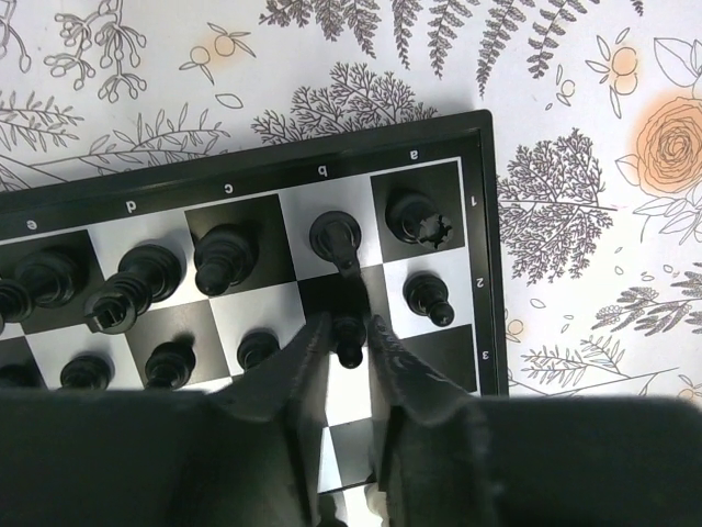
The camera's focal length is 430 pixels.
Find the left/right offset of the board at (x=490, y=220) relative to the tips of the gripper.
Right 5.3 cm.
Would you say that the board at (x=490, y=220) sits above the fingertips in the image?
Yes.
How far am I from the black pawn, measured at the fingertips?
0.5 cm.
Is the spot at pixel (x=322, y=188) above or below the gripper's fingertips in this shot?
Above.
